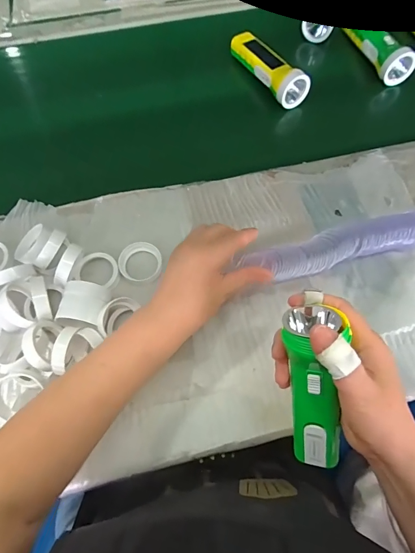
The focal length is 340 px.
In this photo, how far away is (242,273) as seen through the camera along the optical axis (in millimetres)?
358

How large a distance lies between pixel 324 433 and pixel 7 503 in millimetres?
260

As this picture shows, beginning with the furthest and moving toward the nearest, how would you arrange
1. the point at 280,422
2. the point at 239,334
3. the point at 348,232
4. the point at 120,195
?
the point at 120,195 > the point at 348,232 > the point at 239,334 > the point at 280,422

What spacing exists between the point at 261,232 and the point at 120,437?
0.30m

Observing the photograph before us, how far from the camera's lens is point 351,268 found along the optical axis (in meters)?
0.44

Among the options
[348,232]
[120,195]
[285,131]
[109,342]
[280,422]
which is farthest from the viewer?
[285,131]

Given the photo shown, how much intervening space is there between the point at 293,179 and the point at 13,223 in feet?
1.30

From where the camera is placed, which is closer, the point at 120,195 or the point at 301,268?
the point at 301,268

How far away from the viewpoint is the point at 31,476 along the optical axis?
26.5cm

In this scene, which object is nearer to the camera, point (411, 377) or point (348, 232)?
point (411, 377)

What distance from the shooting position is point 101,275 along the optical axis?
43.1cm

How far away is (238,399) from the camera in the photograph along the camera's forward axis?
37.0cm

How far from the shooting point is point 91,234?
45.8 centimetres

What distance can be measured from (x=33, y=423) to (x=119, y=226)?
0.871 feet

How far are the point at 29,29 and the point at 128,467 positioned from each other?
0.78m

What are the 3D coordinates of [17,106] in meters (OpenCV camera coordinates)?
(-0.340, -0.304, 0.612)

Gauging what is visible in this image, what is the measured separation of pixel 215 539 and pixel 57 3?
921mm

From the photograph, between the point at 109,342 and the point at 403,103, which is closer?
the point at 109,342

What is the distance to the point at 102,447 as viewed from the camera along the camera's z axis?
13.91 inches

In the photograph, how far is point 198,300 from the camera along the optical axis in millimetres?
328

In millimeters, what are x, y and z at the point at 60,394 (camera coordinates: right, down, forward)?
(-126, 101, 293)

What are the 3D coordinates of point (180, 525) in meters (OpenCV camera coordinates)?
(-0.018, 0.161, 0.222)

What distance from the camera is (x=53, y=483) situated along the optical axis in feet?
0.91
